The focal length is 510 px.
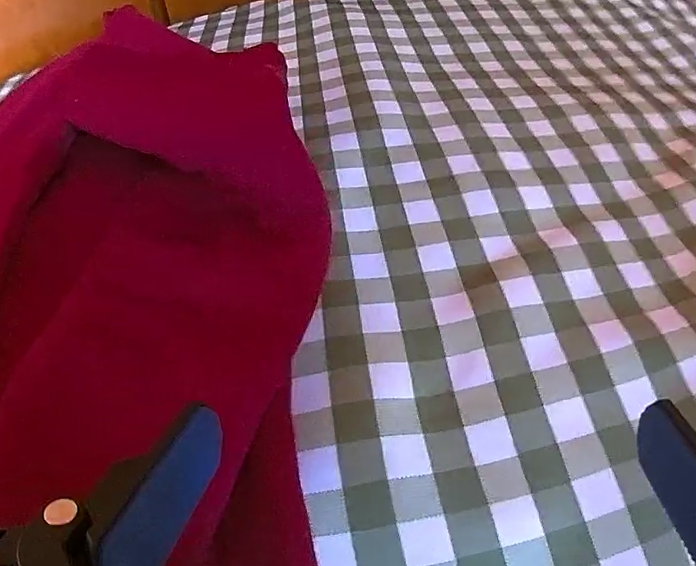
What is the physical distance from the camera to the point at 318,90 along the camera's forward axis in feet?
1.053

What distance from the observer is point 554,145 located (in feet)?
0.848

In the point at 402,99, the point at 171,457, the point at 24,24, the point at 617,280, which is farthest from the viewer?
the point at 24,24

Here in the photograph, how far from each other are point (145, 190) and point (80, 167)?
63mm

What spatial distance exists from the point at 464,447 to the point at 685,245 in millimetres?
144

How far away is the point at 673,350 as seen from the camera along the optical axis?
161 millimetres

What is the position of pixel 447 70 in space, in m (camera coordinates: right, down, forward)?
(0.066, -0.148, 0.328)

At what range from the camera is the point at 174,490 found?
0.090 metres

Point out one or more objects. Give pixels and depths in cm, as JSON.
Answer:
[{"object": "garment", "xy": [97, 251], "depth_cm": 21.6}]

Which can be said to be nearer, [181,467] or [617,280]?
[181,467]

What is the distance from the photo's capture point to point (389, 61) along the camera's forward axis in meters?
0.339

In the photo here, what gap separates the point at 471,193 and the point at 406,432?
0.417ft

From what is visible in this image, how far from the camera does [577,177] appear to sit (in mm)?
239

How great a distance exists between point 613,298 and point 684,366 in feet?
0.135

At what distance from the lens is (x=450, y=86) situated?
30.9cm

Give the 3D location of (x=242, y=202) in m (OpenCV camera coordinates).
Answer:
(-0.049, -0.036, 0.229)

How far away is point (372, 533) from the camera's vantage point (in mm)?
136

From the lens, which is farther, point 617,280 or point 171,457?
point 617,280
